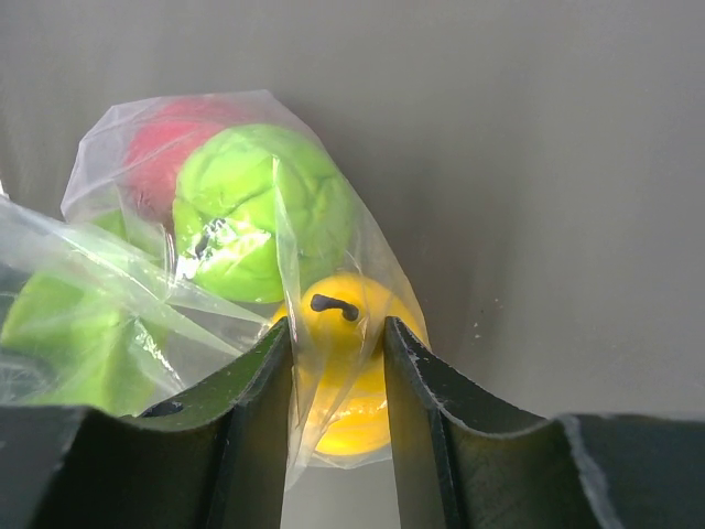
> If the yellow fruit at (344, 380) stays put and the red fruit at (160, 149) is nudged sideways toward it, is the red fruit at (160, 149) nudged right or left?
right
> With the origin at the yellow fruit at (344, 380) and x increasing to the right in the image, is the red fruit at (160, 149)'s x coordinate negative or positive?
negative
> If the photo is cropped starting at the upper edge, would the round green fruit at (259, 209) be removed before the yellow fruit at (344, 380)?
yes
